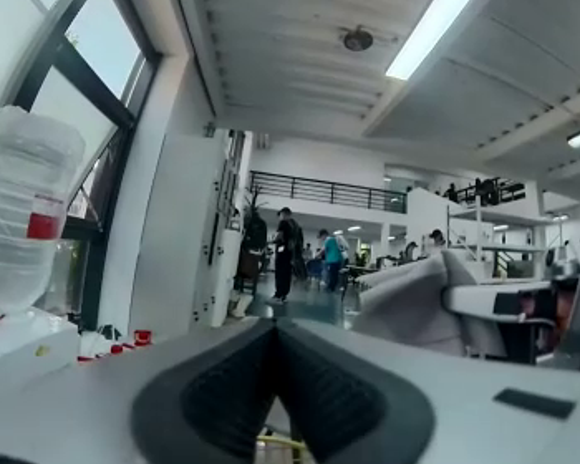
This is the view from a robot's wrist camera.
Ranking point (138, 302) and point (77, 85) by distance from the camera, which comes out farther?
Out of point (138, 302) and point (77, 85), the one further from the camera is point (138, 302).
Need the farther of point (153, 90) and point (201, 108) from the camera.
Comparing point (201, 108) and point (153, 90), the more distant object is point (201, 108).
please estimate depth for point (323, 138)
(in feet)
The estimated depth of point (323, 138) from the camera is 9.9 feet.
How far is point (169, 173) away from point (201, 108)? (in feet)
A string stretched from point (169, 173) to point (201, 108) would measure 3.6 feet.
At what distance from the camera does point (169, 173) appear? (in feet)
Point (169, 173) lies at roughly 5.1 feet from the camera.
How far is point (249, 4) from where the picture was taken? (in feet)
Point (249, 4) lies at roughly 4.6 feet from the camera.
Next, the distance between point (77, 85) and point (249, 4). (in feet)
The distance from point (77, 85) to point (249, 4) is 4.4 feet.
